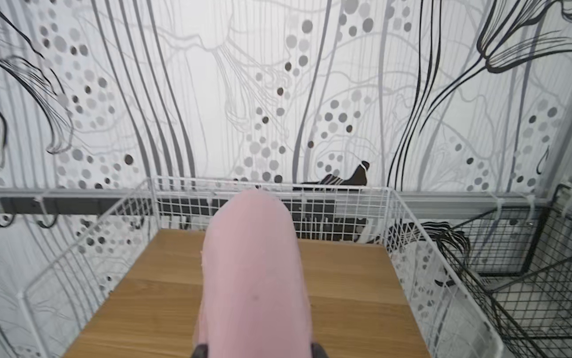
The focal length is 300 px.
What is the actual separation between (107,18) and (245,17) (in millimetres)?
182

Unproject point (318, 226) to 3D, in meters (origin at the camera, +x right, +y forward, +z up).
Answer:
(0.052, 0.506, -0.076)

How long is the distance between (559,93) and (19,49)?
74.0 centimetres

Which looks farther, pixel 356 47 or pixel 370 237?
pixel 370 237

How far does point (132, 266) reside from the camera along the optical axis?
0.310 m

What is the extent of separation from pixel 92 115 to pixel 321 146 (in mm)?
344

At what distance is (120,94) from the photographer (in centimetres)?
41.2

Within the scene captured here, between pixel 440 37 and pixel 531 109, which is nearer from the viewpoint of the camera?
pixel 440 37

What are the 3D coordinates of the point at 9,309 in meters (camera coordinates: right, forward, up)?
(-0.567, 0.547, -0.249)

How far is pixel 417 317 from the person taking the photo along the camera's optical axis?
0.593 meters

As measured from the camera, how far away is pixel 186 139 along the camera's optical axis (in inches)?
17.36

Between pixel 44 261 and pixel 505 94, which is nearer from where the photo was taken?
pixel 505 94

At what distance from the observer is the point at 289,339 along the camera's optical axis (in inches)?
3.19

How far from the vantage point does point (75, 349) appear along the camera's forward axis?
0.220 meters

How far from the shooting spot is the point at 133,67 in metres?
0.400

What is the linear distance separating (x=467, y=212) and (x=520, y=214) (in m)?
0.075

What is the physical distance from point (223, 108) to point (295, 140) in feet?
0.376

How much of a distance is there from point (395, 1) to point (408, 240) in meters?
0.342

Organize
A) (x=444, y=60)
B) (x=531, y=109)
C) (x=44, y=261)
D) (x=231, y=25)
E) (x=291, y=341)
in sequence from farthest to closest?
(x=44, y=261) > (x=531, y=109) > (x=444, y=60) > (x=231, y=25) > (x=291, y=341)

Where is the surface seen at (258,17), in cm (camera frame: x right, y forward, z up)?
(-3.8, 38.9, 19.3)

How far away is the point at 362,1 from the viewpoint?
15.34 inches

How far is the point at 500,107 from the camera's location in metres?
0.447

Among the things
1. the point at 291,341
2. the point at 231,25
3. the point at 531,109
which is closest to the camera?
the point at 291,341
